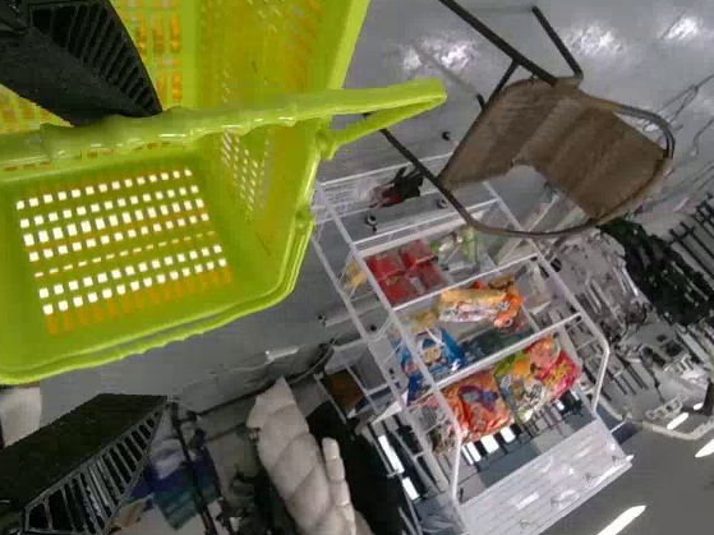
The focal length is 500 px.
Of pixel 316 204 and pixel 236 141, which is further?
pixel 316 204

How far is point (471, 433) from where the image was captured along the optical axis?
172.4cm

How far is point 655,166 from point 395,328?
37.89 inches

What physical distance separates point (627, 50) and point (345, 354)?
8.909 feet

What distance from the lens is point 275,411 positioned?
331.7 centimetres

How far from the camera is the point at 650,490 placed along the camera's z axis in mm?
6197

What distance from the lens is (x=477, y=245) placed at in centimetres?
211.1

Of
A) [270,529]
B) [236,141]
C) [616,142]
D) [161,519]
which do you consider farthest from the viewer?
[161,519]

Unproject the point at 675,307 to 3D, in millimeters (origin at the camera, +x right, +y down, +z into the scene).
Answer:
(2322, 290, 3689)

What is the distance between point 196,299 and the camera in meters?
0.47

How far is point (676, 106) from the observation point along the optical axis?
3210mm

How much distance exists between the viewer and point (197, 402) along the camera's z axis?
3370 mm

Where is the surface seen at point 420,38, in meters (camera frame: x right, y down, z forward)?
(0.207, -0.745, 1.631)

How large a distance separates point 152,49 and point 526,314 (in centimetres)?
187.5

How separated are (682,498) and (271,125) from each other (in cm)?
677.0

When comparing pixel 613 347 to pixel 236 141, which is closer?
pixel 236 141

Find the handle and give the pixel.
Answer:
(257, 110)

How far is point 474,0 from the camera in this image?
1.60m
